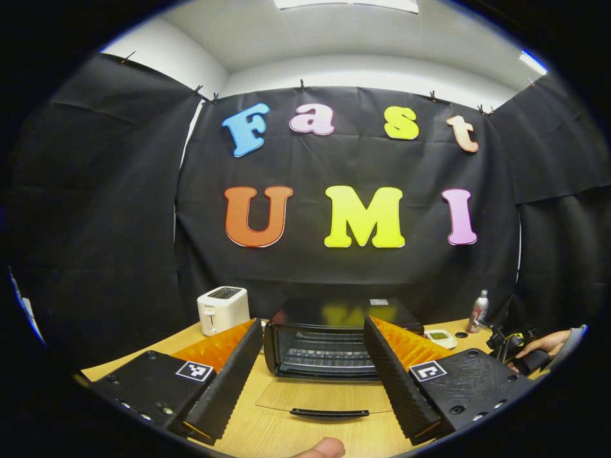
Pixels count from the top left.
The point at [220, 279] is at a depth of 79.3 cm.
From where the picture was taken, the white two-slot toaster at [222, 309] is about 49.8 cm away.
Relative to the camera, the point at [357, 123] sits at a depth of 84.6 cm.
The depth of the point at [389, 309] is 41.4 cm.
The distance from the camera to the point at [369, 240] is 75.4 cm.
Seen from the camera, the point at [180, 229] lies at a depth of 82.6 cm.
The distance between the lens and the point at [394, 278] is 70.7 cm.
